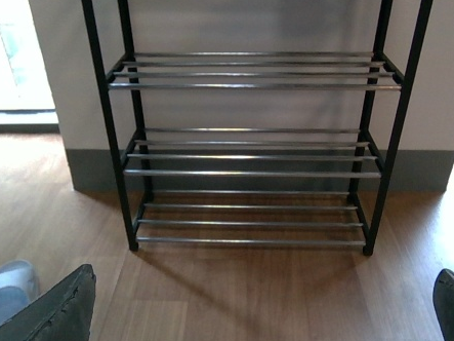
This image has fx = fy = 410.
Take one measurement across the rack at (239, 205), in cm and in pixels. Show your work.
True size: about 49.5 cm
Edges: (99, 95), (410, 95)
Size in the image = 410 - 99 = 311 px
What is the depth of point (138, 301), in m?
0.749
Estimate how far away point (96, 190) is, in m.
1.064
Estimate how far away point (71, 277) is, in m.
0.091
